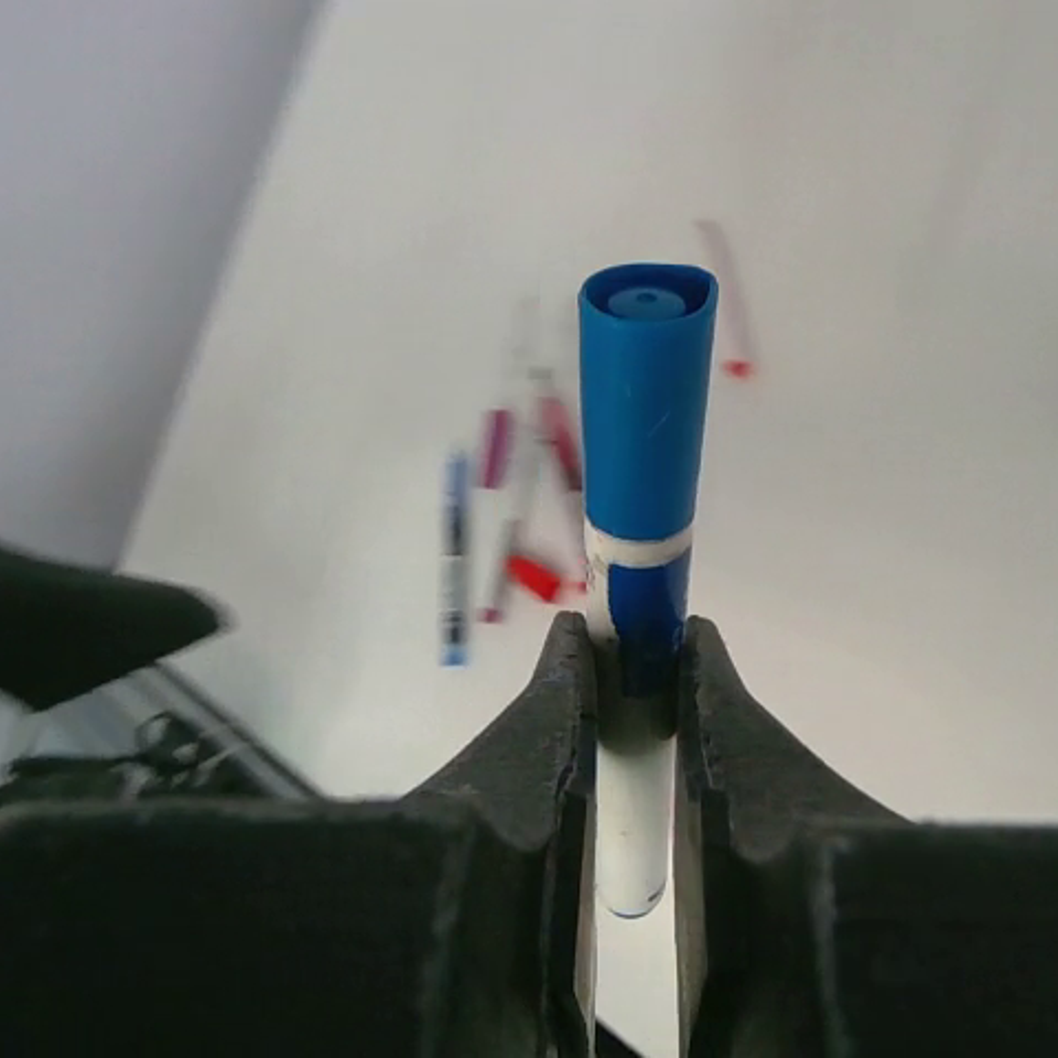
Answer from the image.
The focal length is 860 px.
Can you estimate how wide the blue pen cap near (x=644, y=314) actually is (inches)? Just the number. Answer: 0.6
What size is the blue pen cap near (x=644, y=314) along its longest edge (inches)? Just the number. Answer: 1.3
